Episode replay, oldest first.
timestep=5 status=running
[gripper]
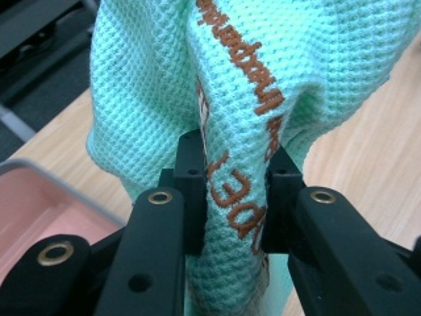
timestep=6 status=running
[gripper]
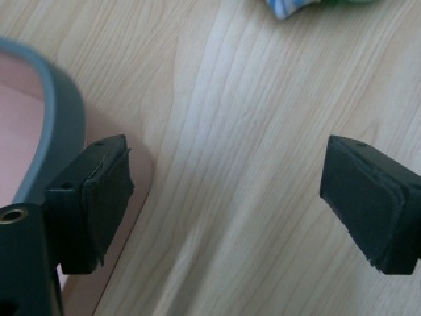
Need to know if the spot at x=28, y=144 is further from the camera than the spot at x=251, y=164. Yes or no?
Yes.
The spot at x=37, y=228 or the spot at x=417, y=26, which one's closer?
The spot at x=37, y=228.
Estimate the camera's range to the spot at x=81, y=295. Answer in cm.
15.3 centimeters.
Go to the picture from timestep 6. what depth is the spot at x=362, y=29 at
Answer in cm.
16.0 centimeters.
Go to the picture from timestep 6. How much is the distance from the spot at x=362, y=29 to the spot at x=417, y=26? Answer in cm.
2.6 centimeters.
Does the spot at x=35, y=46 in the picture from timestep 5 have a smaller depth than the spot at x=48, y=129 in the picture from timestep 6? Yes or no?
No.
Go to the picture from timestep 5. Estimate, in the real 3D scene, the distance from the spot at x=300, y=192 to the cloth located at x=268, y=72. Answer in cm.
3.3 centimeters.
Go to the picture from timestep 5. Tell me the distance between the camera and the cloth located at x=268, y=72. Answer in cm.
7.4 centimeters.
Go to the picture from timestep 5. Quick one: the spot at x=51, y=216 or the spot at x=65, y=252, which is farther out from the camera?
The spot at x=51, y=216.
